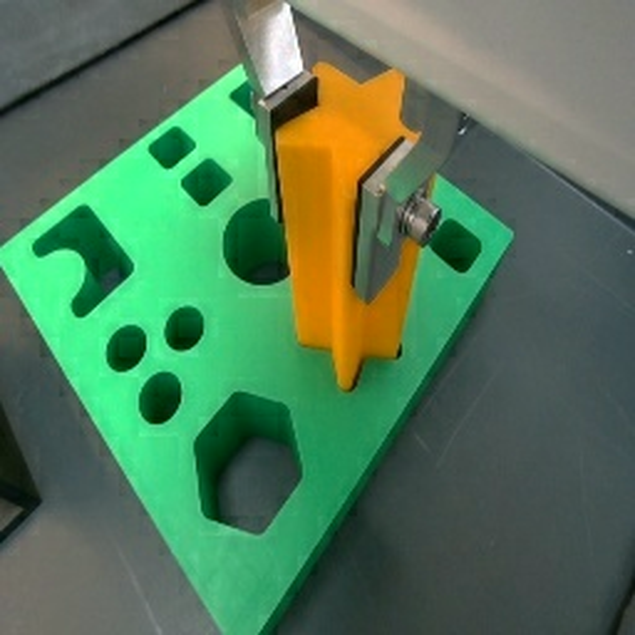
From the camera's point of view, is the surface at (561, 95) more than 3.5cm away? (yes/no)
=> yes
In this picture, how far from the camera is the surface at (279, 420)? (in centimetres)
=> approximately 21.5cm
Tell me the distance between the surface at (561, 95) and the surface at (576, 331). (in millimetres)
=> approximately 253mm
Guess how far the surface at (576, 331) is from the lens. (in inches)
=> approximately 10.6in
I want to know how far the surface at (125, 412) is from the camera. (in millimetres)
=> approximately 195mm
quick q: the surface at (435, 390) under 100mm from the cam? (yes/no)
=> no
